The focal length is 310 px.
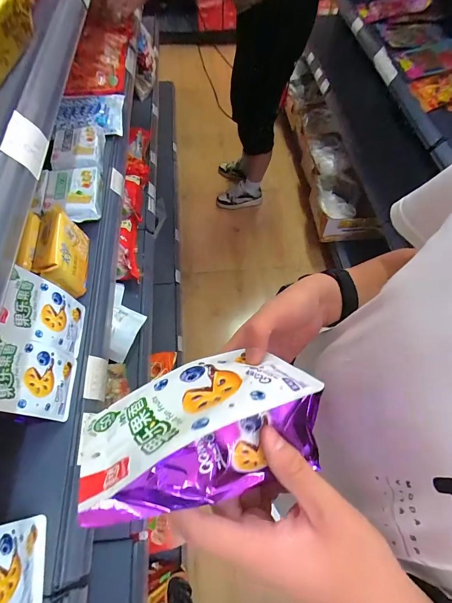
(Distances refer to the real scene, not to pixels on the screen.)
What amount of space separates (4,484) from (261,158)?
2033 mm

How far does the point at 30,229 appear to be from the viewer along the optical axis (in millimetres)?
531

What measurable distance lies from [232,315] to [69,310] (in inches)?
49.80

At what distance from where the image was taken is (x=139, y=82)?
1.558 m

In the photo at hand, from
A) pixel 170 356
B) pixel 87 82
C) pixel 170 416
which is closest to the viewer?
pixel 170 416

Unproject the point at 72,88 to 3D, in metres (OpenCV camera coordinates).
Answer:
(-0.432, -0.598, 0.861)

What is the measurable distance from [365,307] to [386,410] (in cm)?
9.1

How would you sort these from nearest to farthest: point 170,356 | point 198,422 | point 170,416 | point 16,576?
point 198,422, point 170,416, point 16,576, point 170,356

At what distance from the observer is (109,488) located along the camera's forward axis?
0.163 metres

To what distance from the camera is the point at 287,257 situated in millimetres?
2019

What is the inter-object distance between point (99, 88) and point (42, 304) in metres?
0.786

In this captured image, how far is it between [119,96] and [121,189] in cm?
32.8

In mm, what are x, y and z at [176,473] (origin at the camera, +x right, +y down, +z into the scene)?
(-30, 106, 188)

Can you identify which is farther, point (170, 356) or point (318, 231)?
point (318, 231)

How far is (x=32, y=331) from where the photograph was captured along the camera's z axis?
42.5 cm

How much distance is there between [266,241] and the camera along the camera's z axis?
6.475 feet

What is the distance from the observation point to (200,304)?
1.688 meters

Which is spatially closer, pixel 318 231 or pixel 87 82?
pixel 87 82

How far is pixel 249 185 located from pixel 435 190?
1711mm

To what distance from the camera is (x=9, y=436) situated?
41.9 cm

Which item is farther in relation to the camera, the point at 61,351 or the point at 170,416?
the point at 61,351

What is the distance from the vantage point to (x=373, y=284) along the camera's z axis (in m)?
0.370

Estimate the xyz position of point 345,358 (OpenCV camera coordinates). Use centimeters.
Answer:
(10.6, 5.1, 27.0)
